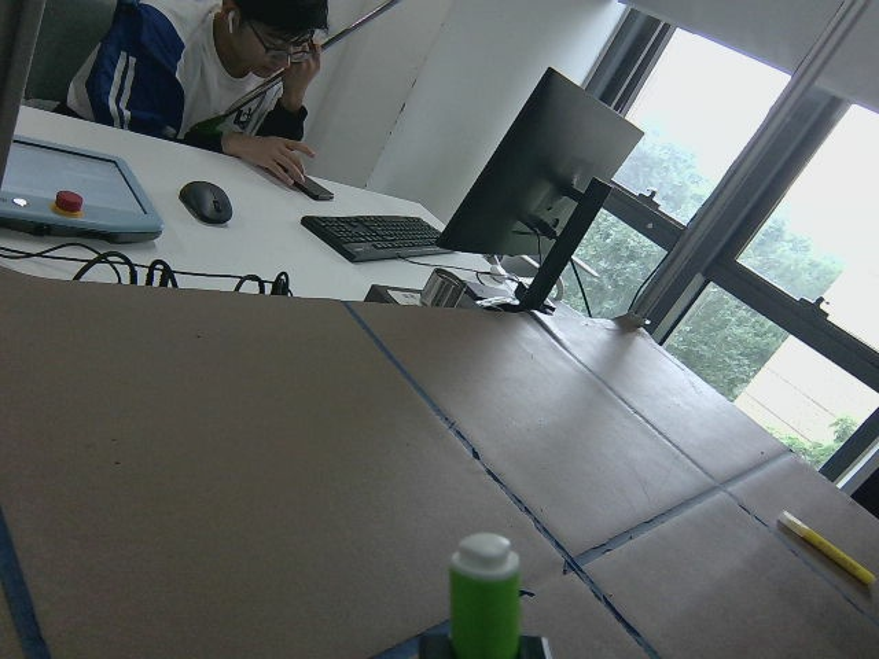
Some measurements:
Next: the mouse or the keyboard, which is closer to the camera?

the mouse

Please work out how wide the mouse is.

8.8 centimeters

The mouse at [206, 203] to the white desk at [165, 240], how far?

14.8 centimeters

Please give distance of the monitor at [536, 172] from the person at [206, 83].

70.6 centimeters

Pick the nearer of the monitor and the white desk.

the white desk

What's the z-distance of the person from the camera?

128.5 centimeters

